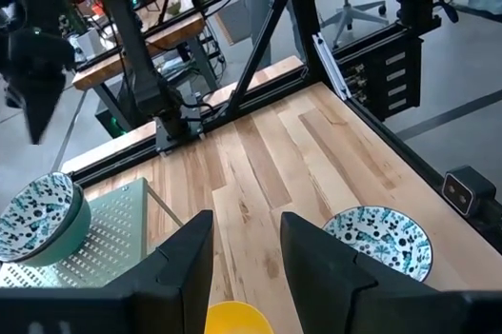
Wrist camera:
Q: What's the offset between my fingertips and the patterned bowl at <377, 229>, per axis of my own frame?
A: Right 192 millimeters; down 152 millimeters; forward 261 millimeters
Q: Distance from the end of the fingers to the yellow bowl at <235, 324>, please.
A: 343 millimeters
